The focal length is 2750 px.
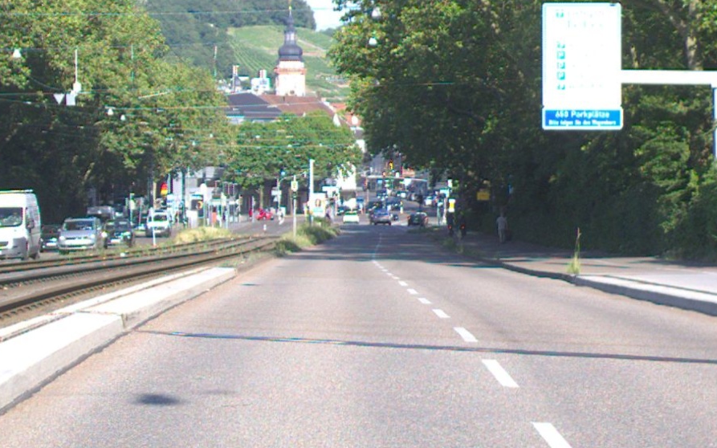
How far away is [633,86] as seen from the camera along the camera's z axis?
67.8 metres

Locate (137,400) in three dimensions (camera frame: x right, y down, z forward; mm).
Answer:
(-1419, 1123, 17688)

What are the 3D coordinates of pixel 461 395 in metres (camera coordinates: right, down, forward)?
(0.69, 1.15, 18.56)

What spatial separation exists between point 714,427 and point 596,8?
171 ft

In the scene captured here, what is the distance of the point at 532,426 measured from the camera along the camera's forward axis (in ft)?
52.8

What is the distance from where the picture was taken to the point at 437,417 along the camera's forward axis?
16.7 metres

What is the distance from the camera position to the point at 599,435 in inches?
618

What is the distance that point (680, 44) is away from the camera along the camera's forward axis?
72.9 metres

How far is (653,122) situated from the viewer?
79387mm

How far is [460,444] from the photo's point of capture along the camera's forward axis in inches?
590

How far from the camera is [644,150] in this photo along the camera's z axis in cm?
7900

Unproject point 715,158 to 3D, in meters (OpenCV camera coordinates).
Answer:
(9.33, -1.69, 71.80)

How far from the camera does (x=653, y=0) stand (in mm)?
73093
